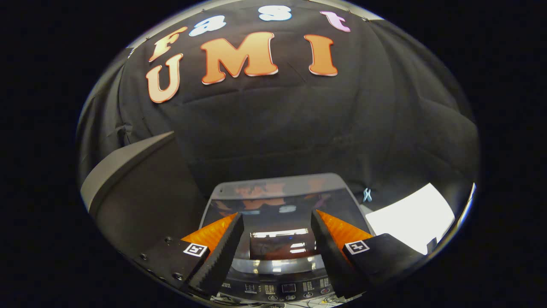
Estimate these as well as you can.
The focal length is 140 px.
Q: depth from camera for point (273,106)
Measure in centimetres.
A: Approximately 61 centimetres.
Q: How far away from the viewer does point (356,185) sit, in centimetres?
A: Approximately 98 centimetres.
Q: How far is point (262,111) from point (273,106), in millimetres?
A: Approximately 59 millimetres.
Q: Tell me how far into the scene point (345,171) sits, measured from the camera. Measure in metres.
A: Approximately 0.88 metres.
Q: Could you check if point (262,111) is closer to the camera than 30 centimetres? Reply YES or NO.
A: NO.
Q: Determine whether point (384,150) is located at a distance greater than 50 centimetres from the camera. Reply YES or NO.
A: YES.
